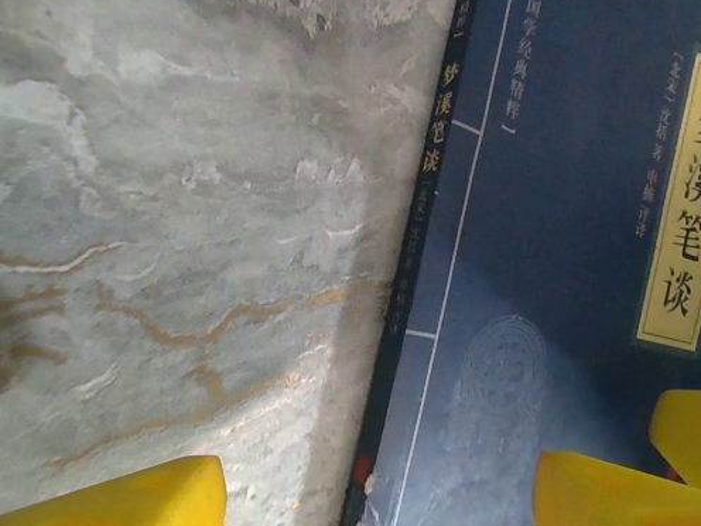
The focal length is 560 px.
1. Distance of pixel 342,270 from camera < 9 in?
yes
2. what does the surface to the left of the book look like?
it's a mottled grey, marble-like surface with brownish veins and whitish patches.
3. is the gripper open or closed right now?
it's open
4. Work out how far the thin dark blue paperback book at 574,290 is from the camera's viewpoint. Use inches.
6.0 in
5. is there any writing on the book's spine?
yes, there is
